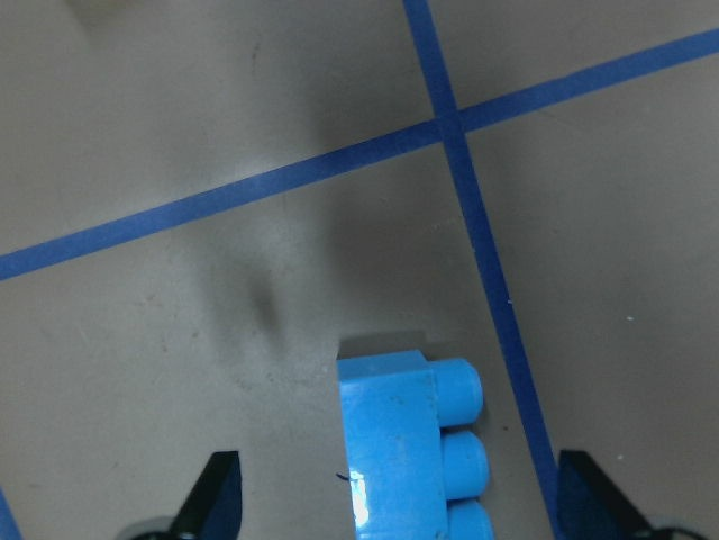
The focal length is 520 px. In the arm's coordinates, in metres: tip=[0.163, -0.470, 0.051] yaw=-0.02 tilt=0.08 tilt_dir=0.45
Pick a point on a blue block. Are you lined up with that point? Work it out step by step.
Blue block: pixel (418, 477)
Going straight down, the gripper lands at: (388, 414)
Offset right in the image ≈ 0.012 m
Offset up in the image ≈ -0.026 m
Image right, in the arm's axes = (cos(yaw), sin(yaw)) = (cos(-0.02), sin(-0.02)) = (1.000, -0.020)
Image up, in the arm's axes = (-sin(yaw), cos(yaw)) = (0.020, 1.000)
Move = offset right · image right + offset up · image up = 0.012 · (1.000, -0.020) + (-0.026) · (0.020, 1.000) = (0.011, -0.026) m
Target = tip + move = (0.163, -0.470) + (0.011, -0.026) = (0.174, -0.496) m
Length of the move = √(0.011² + (-0.026)²) = 0.028 m
Lined up (within 0.02 m)? 0.028 ≥ 0.02, so no
